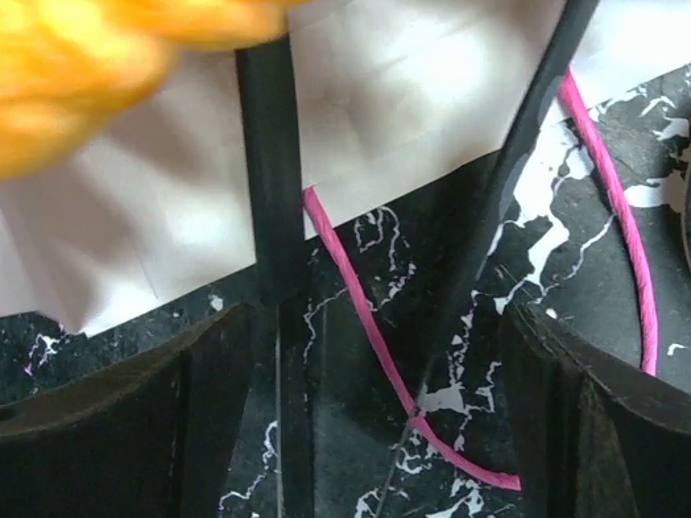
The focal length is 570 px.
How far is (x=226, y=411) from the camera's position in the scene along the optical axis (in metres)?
0.126

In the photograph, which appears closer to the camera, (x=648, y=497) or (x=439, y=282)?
(x=648, y=497)

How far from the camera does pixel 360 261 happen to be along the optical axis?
0.165 meters

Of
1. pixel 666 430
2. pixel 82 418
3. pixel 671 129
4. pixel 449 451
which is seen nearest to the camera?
pixel 666 430

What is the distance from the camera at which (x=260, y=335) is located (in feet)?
0.580

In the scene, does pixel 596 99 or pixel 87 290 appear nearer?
pixel 596 99

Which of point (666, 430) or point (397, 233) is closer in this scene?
point (666, 430)

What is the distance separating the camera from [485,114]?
0.149m

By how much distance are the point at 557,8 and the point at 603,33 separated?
1.3cm

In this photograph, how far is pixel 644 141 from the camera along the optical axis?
14.1 centimetres

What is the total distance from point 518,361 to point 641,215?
0.057 meters

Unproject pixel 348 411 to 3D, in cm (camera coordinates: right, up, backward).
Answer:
(0.1, -4.6, -17.5)

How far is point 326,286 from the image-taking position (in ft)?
0.553

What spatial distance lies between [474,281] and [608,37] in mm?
73

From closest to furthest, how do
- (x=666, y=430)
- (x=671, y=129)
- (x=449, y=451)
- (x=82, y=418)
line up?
(x=666, y=430) → (x=82, y=418) → (x=671, y=129) → (x=449, y=451)

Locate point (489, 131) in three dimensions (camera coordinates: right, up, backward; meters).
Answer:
(0.039, 0.034, -0.149)

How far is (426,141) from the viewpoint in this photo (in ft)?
0.504

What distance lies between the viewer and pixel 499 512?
16.9 centimetres

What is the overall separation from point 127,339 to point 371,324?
0.078 metres

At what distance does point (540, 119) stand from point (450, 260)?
0.045 metres

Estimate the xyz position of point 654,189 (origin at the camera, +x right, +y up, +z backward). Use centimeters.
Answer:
(8.1, 1.8, -14.2)

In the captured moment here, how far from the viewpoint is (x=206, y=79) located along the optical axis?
16.0 cm

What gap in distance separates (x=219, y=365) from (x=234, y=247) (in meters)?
0.056
